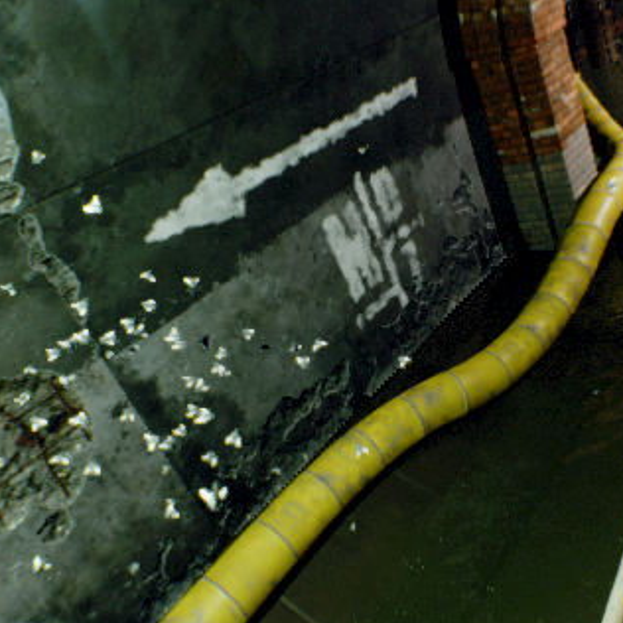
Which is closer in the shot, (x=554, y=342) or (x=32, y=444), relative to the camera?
(x=32, y=444)

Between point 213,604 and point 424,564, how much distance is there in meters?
1.40

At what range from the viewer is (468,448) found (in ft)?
16.4

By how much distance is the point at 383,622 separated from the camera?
13.1ft

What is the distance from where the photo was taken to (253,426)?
459 cm

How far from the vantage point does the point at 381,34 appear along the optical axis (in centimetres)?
519

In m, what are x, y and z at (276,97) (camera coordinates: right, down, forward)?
(-0.21, -1.51, 4.54)

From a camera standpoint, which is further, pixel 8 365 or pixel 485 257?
pixel 485 257

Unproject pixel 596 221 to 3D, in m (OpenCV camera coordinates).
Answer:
(2.82, -0.88, 5.88)

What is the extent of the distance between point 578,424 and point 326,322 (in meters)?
2.18

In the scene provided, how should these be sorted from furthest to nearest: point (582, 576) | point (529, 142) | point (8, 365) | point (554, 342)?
point (529, 142)
point (554, 342)
point (582, 576)
point (8, 365)

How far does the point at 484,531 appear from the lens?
427cm

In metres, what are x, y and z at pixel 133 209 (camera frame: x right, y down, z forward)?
(-1.02, -0.60, 3.92)

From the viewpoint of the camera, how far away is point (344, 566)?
14.4ft

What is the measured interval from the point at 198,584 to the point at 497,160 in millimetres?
4990

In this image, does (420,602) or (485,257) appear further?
(485,257)

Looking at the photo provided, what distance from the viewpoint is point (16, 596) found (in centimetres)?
355

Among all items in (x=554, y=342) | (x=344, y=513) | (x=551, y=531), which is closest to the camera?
(x=551, y=531)

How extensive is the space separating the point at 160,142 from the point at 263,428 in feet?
6.77

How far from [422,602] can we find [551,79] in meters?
4.89

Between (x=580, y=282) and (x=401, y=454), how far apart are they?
94.5 inches

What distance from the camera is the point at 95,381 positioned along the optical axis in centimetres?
385

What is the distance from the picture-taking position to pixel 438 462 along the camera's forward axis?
4948 millimetres
